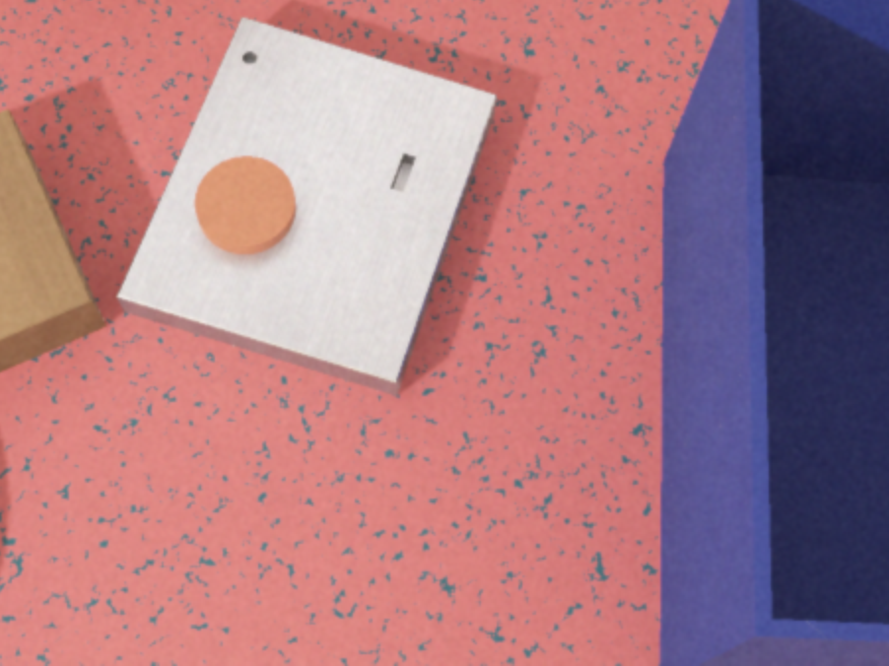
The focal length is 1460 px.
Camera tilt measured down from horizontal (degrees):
72°
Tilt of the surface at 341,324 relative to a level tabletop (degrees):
0°
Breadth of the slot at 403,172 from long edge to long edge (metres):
0.004 m
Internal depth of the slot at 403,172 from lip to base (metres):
0.007 m
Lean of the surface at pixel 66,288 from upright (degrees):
90°
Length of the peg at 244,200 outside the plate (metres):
0.006 m
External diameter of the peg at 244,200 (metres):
0.028 m
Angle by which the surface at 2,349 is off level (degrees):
89°
